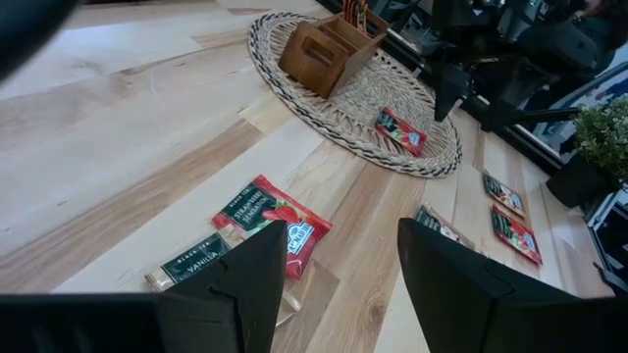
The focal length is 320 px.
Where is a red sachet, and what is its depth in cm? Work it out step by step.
Position in the image: (391, 126)
Edges: (379, 116), (423, 147)
Size in the image = √((423 − 379)² + (147 − 116)²) = 54 px
True size ≈ 7.5 cm
Depth = focal length × true size ÷ size in the image = 320 × 7.5 ÷ 54 = 44.4 cm
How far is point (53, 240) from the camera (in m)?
0.176
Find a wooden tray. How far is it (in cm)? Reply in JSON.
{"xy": [330, 49], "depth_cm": 37.3}
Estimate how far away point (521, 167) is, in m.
0.614
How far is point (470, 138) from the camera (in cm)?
58.1
